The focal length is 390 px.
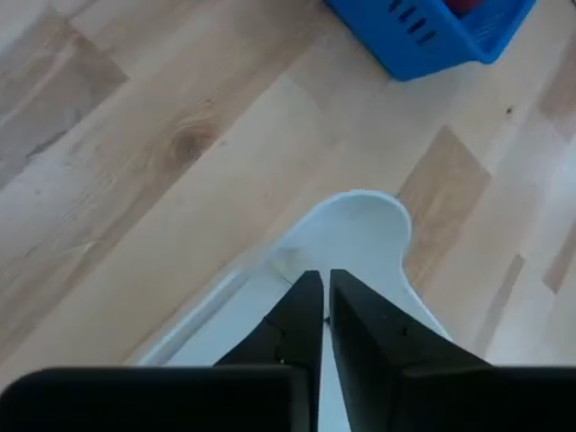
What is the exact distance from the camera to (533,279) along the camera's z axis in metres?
0.244

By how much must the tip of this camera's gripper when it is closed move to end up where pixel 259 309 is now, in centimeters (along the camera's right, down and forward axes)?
(-2.4, 2.2, 6.6)

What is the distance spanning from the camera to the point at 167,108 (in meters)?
0.171

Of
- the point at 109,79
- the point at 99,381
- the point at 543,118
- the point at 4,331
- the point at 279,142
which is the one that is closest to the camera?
the point at 99,381

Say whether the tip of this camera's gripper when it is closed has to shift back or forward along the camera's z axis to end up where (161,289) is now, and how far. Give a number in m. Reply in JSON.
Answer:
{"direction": "forward", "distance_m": 0.051}

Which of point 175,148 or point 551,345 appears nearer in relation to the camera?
point 175,148

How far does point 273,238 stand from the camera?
0.181 m

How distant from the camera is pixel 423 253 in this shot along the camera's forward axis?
0.213 m

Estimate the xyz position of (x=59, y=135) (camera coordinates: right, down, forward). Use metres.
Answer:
(-0.090, -0.032, 0.153)

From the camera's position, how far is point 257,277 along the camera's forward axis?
17.6cm

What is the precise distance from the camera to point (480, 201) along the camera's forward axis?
0.235 m

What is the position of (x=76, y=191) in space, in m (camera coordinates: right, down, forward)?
(-0.083, -0.010, 0.153)

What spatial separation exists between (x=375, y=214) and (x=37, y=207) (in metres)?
0.151

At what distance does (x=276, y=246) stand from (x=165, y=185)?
5.6 cm

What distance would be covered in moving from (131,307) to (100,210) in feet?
0.133

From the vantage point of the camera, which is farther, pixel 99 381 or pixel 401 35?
pixel 401 35

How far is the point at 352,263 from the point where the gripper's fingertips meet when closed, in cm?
8.8

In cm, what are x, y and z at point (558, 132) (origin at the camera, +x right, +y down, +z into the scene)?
(19.4, -6.0, 27.3)

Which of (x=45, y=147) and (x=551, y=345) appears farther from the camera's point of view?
(x=551, y=345)

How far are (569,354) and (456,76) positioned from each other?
0.195 m

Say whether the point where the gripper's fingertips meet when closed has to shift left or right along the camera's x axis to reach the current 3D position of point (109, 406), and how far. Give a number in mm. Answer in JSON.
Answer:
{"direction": "left", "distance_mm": 28}

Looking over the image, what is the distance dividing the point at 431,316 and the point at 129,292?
0.152 metres

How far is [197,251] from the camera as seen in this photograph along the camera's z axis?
6.59 inches

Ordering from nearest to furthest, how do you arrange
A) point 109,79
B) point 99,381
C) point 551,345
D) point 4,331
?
point 99,381 → point 4,331 → point 109,79 → point 551,345

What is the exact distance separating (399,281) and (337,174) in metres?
0.065

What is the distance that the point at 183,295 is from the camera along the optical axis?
16.3 cm

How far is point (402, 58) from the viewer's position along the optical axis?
0.201m
